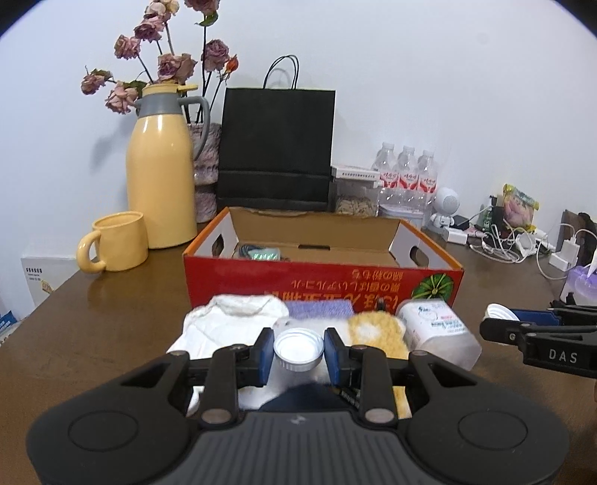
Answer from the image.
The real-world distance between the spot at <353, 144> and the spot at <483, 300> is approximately 0.513 metres.
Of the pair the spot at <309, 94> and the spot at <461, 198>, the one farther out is the spot at <461, 198>.
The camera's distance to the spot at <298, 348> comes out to 0.142 metres.
